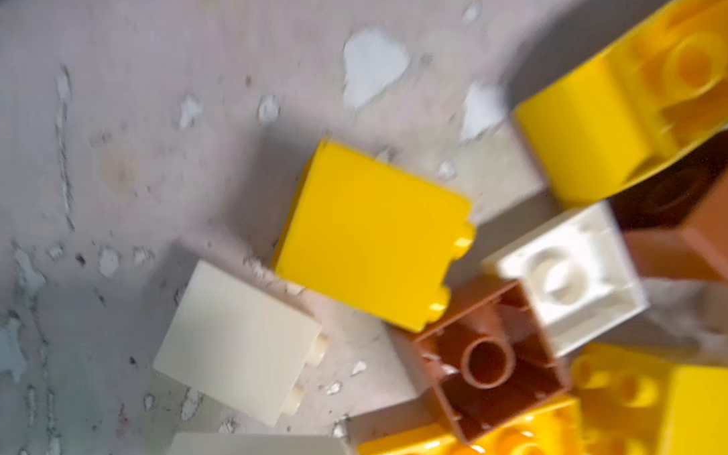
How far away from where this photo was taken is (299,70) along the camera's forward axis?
0.443 feet

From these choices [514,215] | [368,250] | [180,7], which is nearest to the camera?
[368,250]

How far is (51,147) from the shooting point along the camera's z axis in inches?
4.61

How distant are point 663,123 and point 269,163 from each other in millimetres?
97

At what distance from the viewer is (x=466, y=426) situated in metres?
0.124

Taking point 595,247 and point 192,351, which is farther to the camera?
point 595,247

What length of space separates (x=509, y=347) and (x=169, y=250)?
97 millimetres

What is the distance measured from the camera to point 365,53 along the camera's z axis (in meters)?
0.139

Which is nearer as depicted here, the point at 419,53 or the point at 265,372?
the point at 265,372

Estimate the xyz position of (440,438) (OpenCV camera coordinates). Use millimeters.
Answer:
(21, 56, 130)

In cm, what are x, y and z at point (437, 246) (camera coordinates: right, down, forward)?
(1.5, 0.5, 11.0)

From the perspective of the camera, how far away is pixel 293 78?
0.134 meters

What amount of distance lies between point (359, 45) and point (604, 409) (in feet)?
0.381

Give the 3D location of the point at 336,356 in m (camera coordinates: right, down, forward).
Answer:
(-0.009, 0.037, 0.136)

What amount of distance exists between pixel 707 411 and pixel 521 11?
106 millimetres

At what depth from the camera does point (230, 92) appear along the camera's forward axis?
13.0cm

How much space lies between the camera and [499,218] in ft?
0.487

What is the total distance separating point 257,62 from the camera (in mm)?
132

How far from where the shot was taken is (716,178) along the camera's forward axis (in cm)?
13.4

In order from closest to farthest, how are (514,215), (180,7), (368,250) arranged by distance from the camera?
(368,250) → (180,7) → (514,215)

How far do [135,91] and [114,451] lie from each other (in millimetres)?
101

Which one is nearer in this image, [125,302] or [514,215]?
[125,302]

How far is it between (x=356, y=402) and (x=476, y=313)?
0.043m
